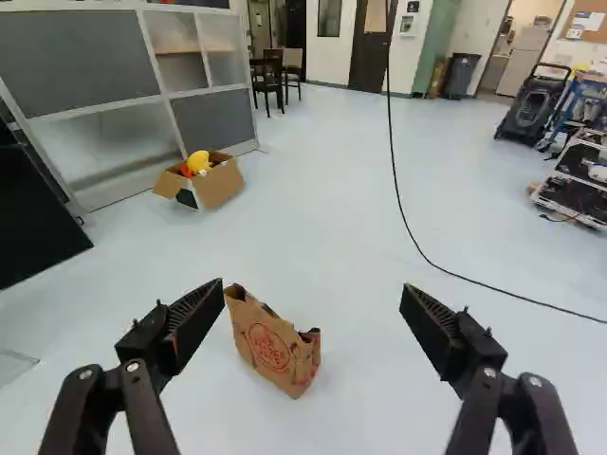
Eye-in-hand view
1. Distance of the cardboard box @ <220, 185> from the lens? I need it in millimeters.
1861 mm
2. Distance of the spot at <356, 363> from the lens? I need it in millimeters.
972 mm
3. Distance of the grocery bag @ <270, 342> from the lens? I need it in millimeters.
810 mm
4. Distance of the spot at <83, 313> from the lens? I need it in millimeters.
1151 mm
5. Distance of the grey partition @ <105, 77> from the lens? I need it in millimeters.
1497 mm
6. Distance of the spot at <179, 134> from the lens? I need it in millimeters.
2080 mm
